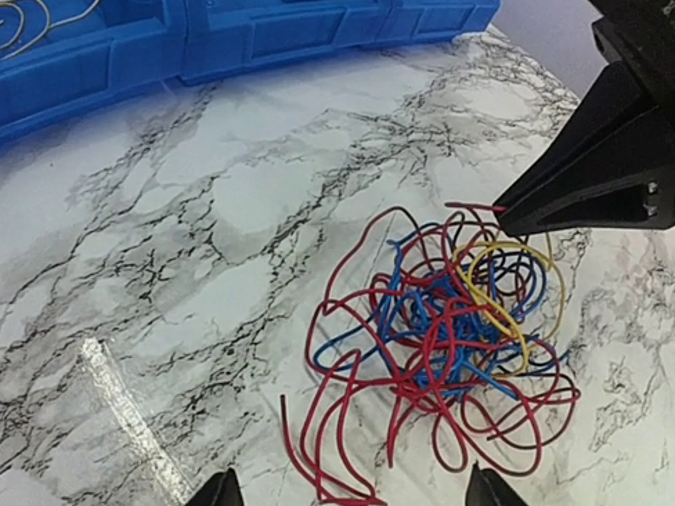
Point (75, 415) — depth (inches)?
~6.1 inches

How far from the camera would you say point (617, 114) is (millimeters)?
~140 millimeters

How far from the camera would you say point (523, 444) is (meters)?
~0.203 meters

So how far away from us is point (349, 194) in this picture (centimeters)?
~25.9 centimeters

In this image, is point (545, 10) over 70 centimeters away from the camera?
no

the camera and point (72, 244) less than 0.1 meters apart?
no

